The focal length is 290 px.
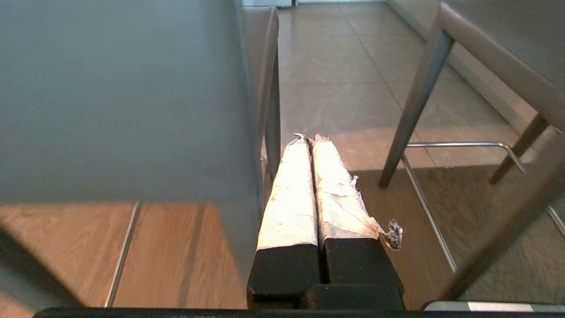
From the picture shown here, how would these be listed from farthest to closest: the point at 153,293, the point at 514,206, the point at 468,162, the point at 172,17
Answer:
the point at 468,162
the point at 153,293
the point at 514,206
the point at 172,17

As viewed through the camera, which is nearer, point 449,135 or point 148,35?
point 148,35

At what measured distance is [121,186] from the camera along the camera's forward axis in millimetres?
240

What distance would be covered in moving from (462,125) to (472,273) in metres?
0.877

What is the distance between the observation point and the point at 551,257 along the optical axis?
2.651 ft

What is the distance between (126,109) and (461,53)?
5.645 ft

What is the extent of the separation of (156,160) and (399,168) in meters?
0.996

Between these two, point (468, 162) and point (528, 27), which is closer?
point (528, 27)

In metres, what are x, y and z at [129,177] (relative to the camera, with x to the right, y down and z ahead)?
(-0.126, 0.012, 0.231)

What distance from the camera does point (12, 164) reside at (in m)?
0.217

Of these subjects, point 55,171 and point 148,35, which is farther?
point 55,171

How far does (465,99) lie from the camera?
1354mm

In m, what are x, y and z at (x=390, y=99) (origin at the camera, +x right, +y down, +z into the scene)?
(0.511, -0.303, 1.370)

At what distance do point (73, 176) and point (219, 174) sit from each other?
118 millimetres

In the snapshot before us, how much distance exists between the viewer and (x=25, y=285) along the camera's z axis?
0.403 meters

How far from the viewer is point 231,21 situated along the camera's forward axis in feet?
0.457

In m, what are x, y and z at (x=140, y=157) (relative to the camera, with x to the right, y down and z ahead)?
(-0.107, -0.004, 0.213)

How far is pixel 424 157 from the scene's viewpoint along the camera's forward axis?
109.7 centimetres

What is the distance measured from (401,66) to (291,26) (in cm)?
86.1

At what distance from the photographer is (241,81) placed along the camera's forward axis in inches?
6.53

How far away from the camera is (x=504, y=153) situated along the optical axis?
43.41 inches

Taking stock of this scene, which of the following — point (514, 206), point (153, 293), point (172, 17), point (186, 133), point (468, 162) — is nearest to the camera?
point (172, 17)

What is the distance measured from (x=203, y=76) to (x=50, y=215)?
39.79 inches
